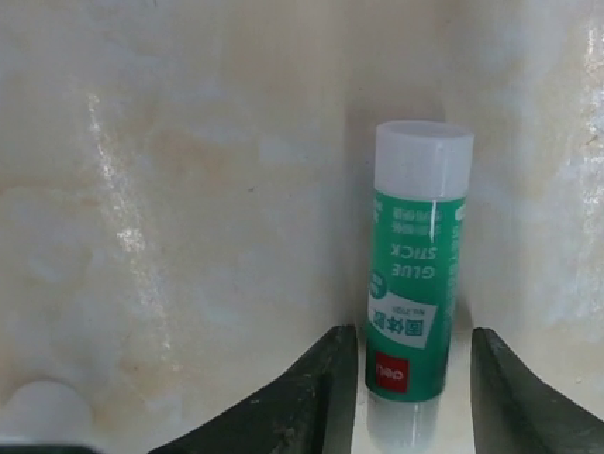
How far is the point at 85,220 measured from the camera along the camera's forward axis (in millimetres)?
144

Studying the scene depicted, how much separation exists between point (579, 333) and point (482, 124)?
0.204 feet

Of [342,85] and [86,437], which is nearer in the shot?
[342,85]

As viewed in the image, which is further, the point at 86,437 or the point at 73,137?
the point at 86,437

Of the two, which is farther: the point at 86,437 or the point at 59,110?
the point at 86,437

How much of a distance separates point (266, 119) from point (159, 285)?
0.154 feet

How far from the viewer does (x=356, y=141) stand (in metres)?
0.134

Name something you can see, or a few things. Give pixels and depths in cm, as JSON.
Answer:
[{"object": "green glue stick", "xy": [414, 272], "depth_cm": 12.4}]

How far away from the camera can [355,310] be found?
0.148 meters

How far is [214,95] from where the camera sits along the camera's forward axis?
133 millimetres

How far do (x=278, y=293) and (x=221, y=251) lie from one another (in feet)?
0.054

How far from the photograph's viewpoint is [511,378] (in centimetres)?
10.0

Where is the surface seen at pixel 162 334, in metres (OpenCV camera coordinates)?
(-0.033, 0.026, 0.153)

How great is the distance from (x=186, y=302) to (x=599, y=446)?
10.2cm

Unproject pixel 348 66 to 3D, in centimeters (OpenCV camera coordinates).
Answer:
(1.0, -3.3, 12.9)

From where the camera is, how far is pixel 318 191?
139 mm

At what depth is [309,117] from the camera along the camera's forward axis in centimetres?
13.3

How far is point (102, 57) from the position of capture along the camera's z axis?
13.2cm
